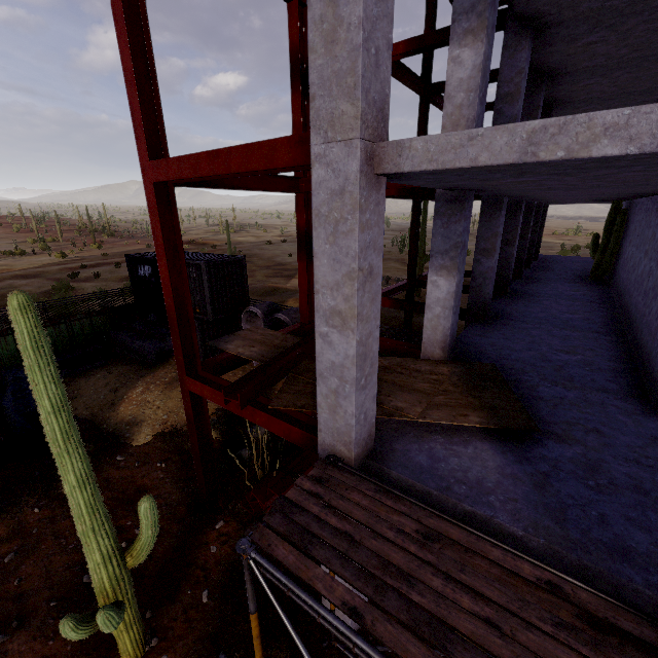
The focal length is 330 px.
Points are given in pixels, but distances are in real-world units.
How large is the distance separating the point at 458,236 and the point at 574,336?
534cm

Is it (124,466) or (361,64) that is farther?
(124,466)

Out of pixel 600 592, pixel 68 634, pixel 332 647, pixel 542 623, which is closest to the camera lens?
pixel 542 623

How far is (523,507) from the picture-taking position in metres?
3.92

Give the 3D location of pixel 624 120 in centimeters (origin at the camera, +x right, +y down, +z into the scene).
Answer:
(208, -147, 232)

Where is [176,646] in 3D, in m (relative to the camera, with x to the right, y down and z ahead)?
(-2.67, 5.55, 5.76)

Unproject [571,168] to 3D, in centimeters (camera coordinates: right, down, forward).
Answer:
(228, -151, 310)

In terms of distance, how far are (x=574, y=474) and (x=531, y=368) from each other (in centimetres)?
336

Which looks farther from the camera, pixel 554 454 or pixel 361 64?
pixel 554 454

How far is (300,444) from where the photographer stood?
5203 mm

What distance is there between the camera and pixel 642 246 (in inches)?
395

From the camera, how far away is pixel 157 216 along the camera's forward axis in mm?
5789

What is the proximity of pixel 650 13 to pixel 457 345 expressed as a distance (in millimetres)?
9077

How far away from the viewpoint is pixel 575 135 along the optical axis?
2486mm

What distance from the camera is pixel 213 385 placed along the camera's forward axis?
22.2ft

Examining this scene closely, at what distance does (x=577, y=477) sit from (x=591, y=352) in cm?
518

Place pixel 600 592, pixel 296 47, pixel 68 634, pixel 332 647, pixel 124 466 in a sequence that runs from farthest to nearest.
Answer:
1. pixel 124 466
2. pixel 296 47
3. pixel 332 647
4. pixel 68 634
5. pixel 600 592

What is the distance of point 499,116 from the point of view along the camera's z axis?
8922 mm

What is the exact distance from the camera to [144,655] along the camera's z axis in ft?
18.5

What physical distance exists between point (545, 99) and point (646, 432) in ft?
48.5

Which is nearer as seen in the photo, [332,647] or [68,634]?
[68,634]

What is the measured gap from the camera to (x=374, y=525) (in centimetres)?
343

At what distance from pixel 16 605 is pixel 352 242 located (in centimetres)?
931
